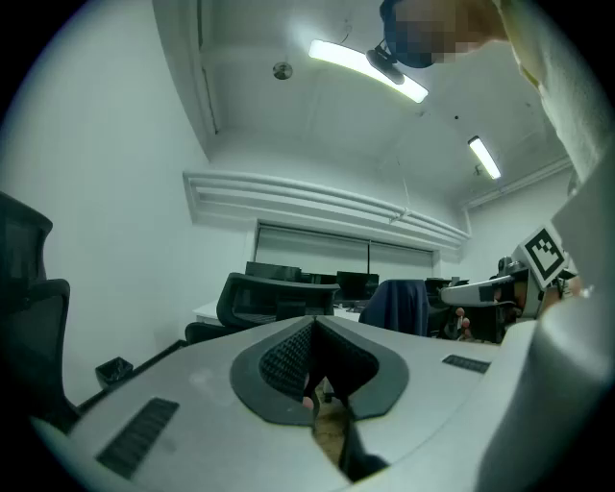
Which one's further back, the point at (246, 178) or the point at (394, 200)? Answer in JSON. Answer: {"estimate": "point at (394, 200)"}
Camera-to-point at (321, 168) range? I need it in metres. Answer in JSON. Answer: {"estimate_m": 2.05}
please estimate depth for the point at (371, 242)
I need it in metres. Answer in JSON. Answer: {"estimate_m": 2.32}
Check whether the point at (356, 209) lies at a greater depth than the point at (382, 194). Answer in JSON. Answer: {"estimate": false}
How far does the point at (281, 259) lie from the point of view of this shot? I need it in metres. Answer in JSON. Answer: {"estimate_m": 1.99}
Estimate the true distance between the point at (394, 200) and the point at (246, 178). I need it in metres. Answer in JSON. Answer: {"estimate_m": 2.34}
